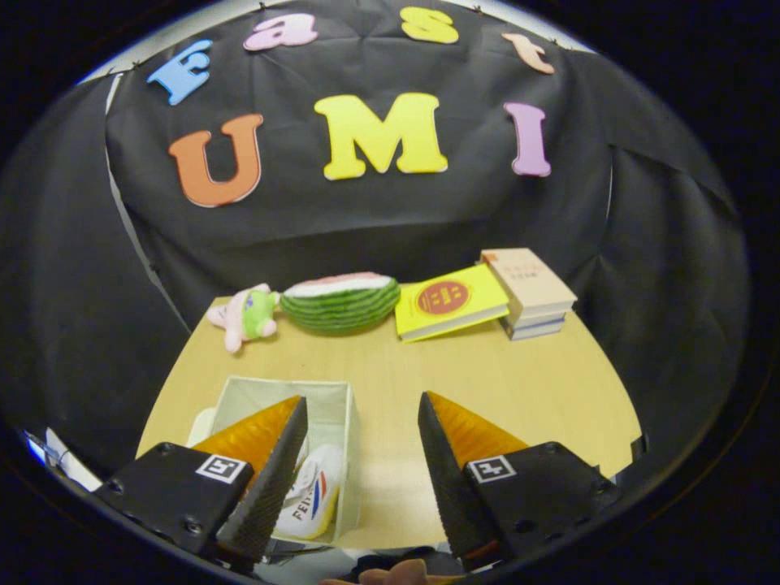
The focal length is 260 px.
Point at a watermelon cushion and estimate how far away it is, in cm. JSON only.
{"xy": [340, 302], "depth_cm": 57.1}
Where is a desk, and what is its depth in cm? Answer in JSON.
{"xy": [527, 382], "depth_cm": 41.5}
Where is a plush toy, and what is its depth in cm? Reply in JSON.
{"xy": [247, 314], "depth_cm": 54.1}
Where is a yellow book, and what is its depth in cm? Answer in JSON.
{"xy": [450, 302], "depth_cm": 58.6}
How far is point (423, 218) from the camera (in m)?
0.723
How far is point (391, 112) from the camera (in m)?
0.528
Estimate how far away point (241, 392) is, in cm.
29.9
